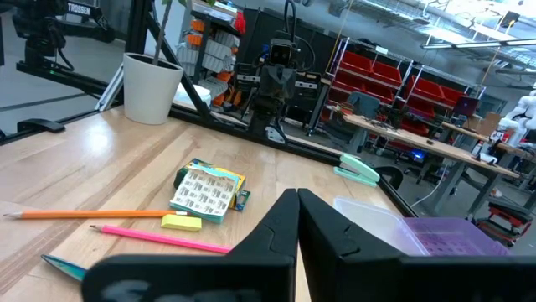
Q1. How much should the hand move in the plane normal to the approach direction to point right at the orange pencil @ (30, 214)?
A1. The alignment correction needed for the orange pencil @ (30, 214) in gripper coordinates is 264 millimeters left and 106 millimeters down.

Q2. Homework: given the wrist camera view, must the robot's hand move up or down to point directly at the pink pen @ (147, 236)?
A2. Looks like down.

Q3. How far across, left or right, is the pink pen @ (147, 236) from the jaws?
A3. Roughly 150 millimeters left for the pink pen @ (147, 236).

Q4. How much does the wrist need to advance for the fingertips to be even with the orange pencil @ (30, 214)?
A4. 148 millimeters or so.

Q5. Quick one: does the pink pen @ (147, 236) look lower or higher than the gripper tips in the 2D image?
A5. In the 2D image, the pink pen @ (147, 236) appears lower than the gripper tips.

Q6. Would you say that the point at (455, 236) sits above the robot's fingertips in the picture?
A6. No.

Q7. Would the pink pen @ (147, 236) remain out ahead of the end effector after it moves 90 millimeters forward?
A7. yes

